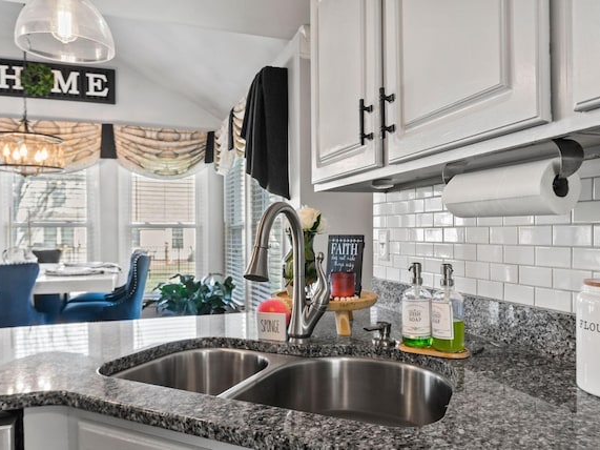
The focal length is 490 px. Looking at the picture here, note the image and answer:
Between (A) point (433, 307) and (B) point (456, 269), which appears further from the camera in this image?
(B) point (456, 269)

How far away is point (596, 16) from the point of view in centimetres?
70

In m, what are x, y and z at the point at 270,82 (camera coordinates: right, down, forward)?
(-0.20, -0.95, 3.23)

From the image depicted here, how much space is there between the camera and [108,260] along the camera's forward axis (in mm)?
5558

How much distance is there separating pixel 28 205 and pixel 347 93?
5.03m

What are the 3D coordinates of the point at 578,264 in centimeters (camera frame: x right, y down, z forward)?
(63, 9, 110)

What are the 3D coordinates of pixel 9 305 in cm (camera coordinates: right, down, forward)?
(-182, 51, 304)

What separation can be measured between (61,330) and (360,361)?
3.26 feet

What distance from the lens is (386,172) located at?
126 cm

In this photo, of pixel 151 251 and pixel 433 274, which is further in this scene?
pixel 151 251

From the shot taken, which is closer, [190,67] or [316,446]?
[316,446]

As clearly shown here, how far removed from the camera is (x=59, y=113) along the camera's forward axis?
5242 mm

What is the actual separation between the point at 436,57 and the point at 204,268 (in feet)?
16.9

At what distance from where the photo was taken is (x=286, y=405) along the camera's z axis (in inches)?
49.1

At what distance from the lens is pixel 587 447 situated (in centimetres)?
68

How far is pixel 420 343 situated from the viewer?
1.23m

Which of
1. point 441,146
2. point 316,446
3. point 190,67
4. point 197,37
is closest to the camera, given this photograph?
point 316,446

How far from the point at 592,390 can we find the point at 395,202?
1.05 m

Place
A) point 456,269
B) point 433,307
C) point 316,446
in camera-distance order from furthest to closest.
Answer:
point 456,269, point 433,307, point 316,446

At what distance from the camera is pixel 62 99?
206 inches

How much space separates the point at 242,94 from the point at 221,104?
2.62 feet

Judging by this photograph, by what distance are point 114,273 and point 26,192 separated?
7.97 ft

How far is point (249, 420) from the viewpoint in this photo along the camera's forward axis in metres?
0.83
